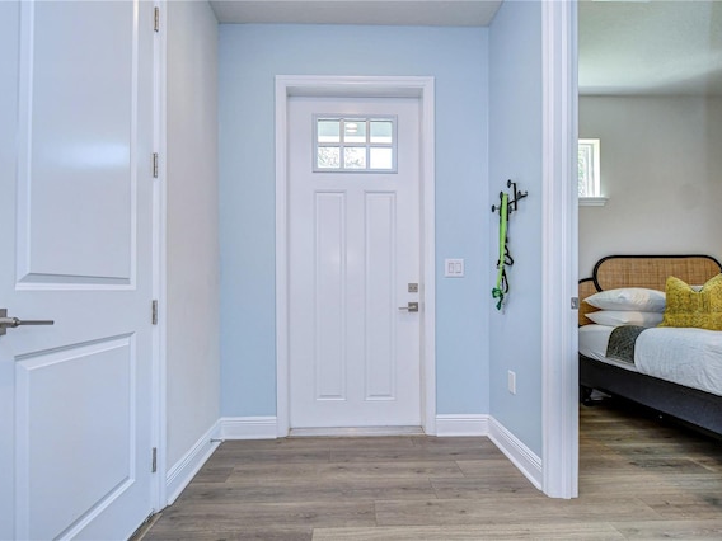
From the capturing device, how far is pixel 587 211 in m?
3.90

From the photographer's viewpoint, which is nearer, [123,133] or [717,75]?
[123,133]

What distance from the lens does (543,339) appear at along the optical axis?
205cm

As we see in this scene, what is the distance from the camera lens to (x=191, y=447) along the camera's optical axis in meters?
2.21

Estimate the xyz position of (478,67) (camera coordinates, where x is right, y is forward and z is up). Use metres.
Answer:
(0.76, 2.84, 1.32)

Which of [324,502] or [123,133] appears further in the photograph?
[324,502]

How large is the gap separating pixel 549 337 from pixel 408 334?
1089 millimetres

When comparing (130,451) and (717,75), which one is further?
(717,75)

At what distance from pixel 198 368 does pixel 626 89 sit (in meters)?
4.11

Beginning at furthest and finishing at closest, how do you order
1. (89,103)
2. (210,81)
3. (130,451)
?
1. (210,81)
2. (130,451)
3. (89,103)

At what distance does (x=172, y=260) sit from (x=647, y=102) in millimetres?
4218

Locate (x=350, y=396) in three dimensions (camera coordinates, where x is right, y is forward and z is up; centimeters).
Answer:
(-7, 291, -84)

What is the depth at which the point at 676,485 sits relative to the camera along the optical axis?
209cm

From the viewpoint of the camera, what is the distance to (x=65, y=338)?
4.24ft

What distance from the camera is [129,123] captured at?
5.41ft

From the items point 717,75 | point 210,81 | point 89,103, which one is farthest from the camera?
point 717,75

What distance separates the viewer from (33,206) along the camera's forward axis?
116 centimetres

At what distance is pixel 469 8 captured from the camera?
2619 mm

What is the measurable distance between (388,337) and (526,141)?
146 centimetres

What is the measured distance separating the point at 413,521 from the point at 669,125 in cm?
409

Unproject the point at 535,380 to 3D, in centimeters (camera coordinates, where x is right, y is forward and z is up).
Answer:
(86, 216, -54)

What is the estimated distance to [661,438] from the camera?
2732 mm

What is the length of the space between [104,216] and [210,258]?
1090 millimetres
